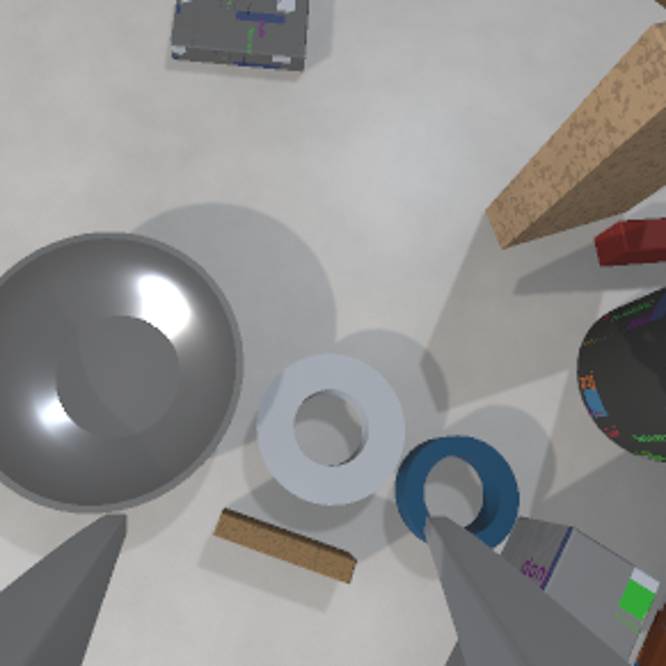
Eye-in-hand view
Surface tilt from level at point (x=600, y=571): 0°
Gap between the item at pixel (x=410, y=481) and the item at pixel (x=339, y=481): 0.5 cm
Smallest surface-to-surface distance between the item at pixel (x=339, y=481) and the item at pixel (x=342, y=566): 1.5 cm
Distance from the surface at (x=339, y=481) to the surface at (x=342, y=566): 3.2 cm
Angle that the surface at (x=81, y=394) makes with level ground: 0°
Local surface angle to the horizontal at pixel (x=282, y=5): 0°
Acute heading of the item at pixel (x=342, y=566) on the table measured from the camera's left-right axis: 18°
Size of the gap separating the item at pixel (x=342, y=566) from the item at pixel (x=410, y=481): 2.7 cm
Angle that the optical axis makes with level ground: 76°
